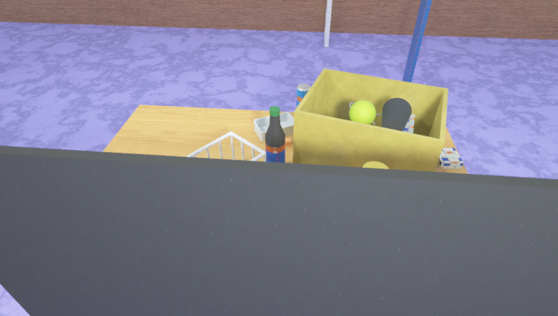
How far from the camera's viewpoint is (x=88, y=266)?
75.2 centimetres

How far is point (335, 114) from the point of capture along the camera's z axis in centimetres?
128.6

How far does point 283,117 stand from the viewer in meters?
1.33

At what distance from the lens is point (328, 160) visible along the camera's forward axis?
105.2 centimetres

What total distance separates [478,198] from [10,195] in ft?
2.56

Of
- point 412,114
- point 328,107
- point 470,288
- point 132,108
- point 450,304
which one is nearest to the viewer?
point 470,288

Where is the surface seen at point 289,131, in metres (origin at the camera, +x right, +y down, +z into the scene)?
(0.039, -0.094, 1.271)

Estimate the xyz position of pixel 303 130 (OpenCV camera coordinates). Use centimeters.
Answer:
(7.2, -7.9, 101.9)

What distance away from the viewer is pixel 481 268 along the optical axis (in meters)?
0.62

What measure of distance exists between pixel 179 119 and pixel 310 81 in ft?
5.66

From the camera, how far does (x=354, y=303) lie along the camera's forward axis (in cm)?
73.6

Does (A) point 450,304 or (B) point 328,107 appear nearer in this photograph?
(A) point 450,304

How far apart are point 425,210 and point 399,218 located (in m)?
0.04

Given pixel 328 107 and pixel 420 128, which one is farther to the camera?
pixel 328 107

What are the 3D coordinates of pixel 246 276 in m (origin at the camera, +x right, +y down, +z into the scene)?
(-0.066, 0.240, 0.713)

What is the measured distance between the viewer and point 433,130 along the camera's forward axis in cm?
108.1

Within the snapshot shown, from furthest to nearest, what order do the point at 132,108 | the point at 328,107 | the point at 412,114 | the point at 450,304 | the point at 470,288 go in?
the point at 132,108, the point at 328,107, the point at 412,114, the point at 450,304, the point at 470,288

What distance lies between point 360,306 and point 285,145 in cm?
62.1

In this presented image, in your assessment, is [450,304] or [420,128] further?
[420,128]

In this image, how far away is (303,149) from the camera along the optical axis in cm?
106.3

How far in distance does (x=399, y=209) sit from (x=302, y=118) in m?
0.50

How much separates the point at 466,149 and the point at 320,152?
1.55m

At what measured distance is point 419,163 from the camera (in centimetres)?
93.8
